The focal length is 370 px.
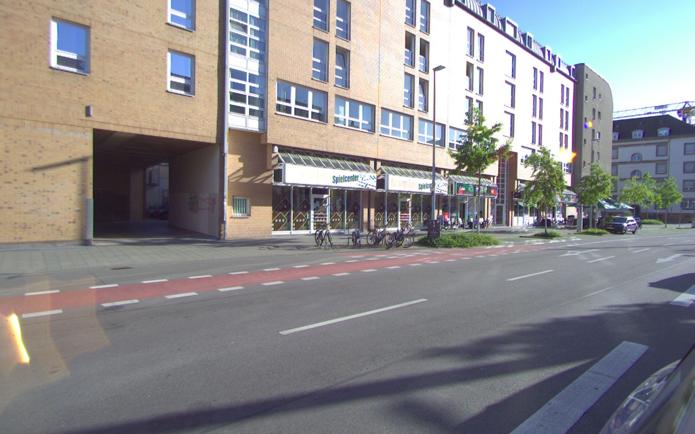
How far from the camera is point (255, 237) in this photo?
1873cm

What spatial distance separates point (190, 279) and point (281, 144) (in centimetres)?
1241

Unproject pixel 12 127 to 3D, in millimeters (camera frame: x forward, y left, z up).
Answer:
(12390, 11344, 2932)

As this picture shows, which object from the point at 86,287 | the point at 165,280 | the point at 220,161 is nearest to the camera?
the point at 86,287

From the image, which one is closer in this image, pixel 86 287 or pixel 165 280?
pixel 86 287

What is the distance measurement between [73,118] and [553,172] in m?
28.4

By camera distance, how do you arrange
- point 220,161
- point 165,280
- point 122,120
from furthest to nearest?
point 220,161
point 122,120
point 165,280

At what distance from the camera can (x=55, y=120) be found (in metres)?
13.1

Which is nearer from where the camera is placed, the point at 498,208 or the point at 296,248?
the point at 296,248

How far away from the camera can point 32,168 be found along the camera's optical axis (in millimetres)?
12744

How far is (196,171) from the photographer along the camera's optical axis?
1956 cm

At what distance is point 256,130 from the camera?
1890cm

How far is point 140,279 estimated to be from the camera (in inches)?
329

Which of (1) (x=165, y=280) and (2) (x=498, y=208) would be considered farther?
(2) (x=498, y=208)

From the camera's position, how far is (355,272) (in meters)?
9.52

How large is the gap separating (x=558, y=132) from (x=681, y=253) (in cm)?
3220

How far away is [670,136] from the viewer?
68.5 m

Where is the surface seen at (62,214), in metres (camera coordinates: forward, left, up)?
(13.33, 10.36, 0.07)

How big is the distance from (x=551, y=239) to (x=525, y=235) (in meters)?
2.02

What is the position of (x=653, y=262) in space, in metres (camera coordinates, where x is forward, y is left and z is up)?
(11.95, -9.65, -1.39)

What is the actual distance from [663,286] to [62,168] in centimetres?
1806

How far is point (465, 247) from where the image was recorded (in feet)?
58.5

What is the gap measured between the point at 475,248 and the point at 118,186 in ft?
86.7
